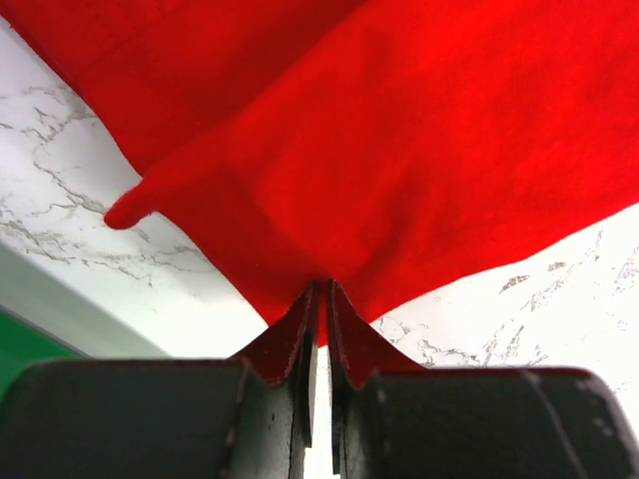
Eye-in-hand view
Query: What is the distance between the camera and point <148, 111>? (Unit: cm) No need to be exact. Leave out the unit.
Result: 11
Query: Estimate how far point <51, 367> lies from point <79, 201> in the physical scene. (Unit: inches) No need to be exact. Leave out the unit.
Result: 4
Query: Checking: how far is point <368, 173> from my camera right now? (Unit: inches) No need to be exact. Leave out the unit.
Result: 5
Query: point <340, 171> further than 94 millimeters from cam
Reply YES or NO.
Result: YES
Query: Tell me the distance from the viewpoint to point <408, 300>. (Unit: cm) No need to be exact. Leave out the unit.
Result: 16
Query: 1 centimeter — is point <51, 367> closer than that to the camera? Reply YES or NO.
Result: NO
